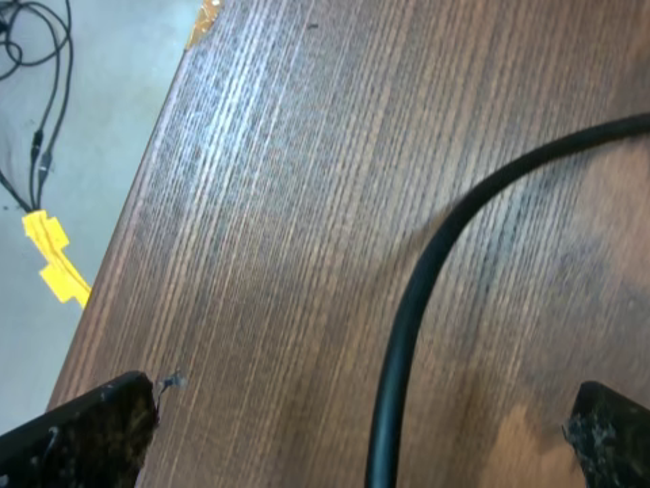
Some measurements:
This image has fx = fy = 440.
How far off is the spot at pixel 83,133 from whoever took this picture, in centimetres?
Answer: approx. 89.1 cm
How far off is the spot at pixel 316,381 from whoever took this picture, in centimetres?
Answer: approx. 14.9 cm
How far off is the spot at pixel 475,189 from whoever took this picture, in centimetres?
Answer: approx. 14.4 cm
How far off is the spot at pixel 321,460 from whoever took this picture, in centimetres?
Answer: approx. 14.7 cm
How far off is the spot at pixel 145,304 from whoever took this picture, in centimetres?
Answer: approx. 16.0 cm
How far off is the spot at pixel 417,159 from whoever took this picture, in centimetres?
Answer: approx. 15.1 cm
